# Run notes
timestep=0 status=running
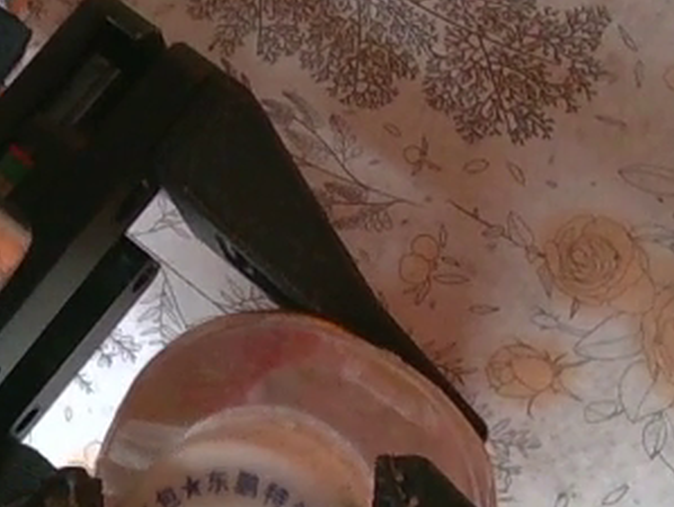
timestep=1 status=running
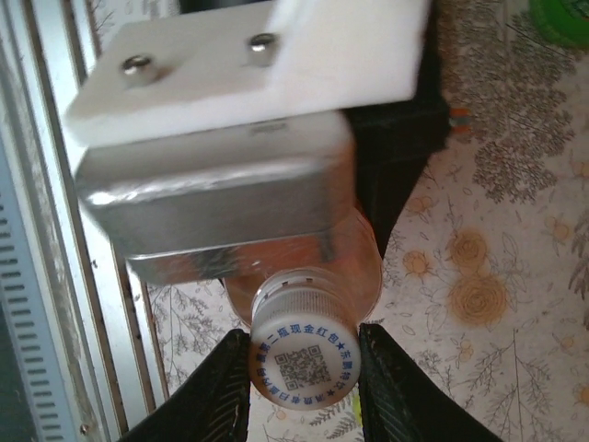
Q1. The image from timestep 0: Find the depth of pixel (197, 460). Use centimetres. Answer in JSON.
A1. {"estimate_cm": 9.2}

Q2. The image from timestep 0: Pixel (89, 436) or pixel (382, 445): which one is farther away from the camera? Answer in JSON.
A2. {"estimate": "pixel (89, 436)"}

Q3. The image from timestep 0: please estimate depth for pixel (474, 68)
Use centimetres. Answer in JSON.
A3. {"estimate_cm": 28.6}

